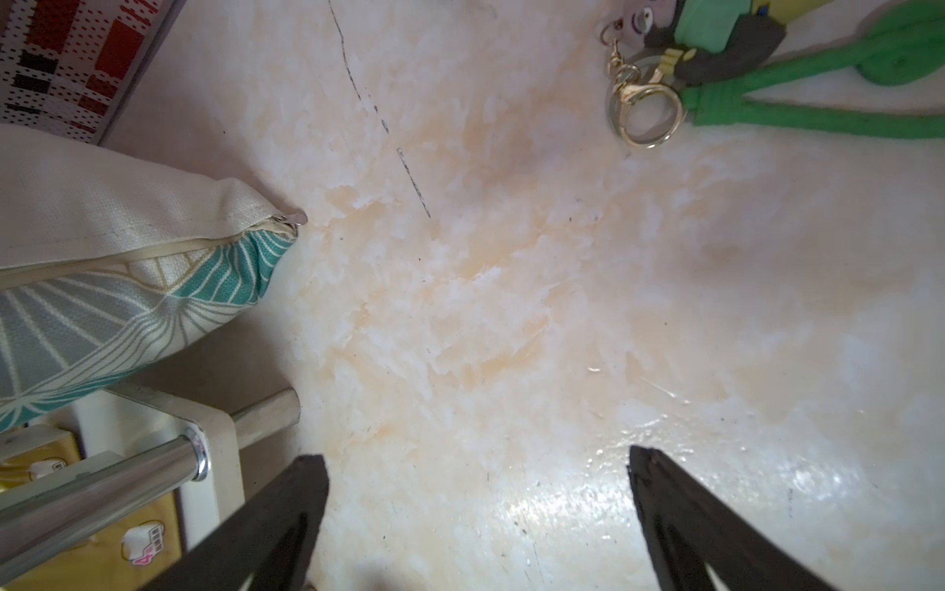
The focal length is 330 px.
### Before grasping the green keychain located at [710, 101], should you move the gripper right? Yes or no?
Yes

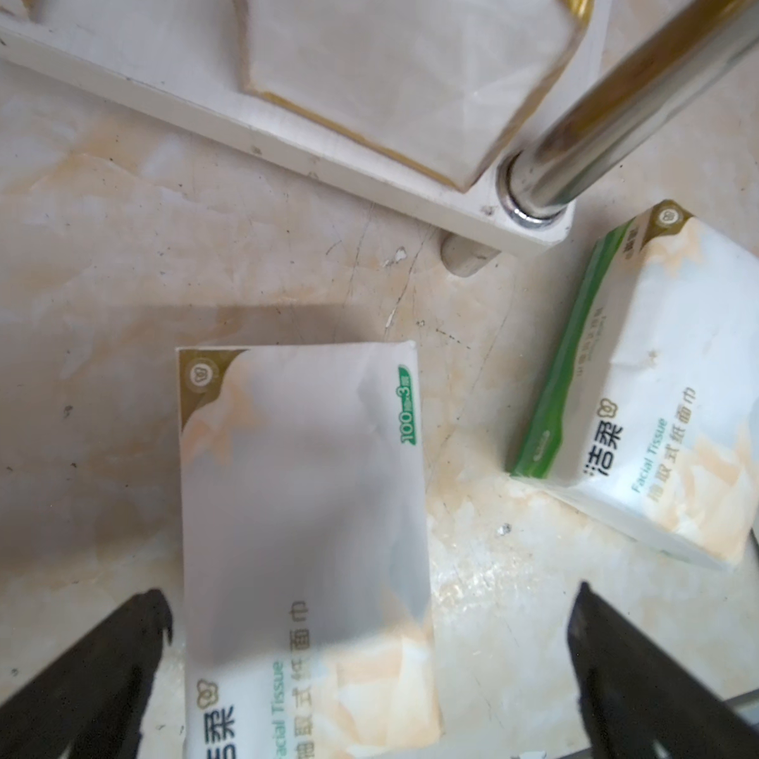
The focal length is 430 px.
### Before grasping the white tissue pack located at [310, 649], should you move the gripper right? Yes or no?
No

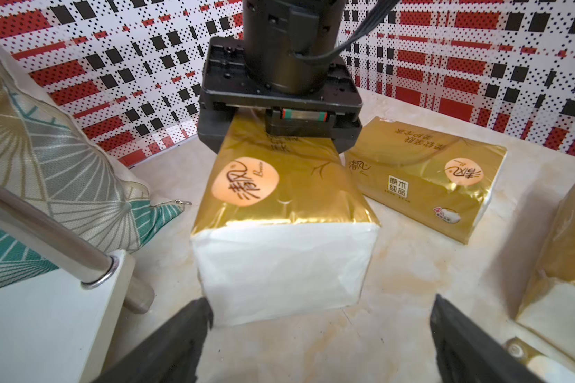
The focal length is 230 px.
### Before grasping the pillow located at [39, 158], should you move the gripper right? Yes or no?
No

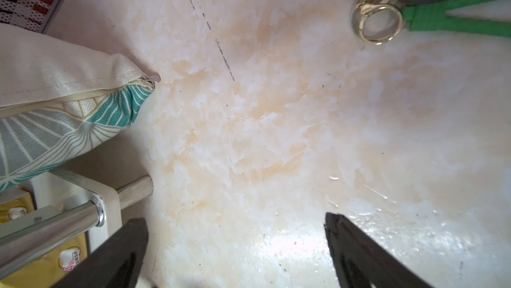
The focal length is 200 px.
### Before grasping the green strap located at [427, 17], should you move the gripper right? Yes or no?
Yes

